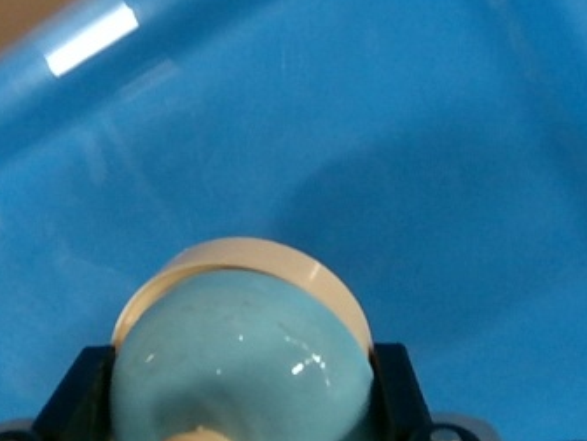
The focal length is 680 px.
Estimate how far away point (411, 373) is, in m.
0.139
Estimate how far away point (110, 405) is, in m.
0.141
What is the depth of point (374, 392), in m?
0.138
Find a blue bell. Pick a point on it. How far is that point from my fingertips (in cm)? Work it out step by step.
Where the fingertips would meet: pixel (242, 373), depth ≈ 16.4 cm
Blue bell: pixel (236, 385), depth ≈ 12.4 cm
Ahead = object depth - fingertip depth = 12.4 - 16.4 = -4.0 cm
Right of the fingertips ≈ 0.2 cm
Down from the fingertips ≈ -1.2 cm
Straight-line distance = √(ahead² + right² + down²) = √((-4.0)² + 0.2² + (-1.2)²) = 4.2 cm
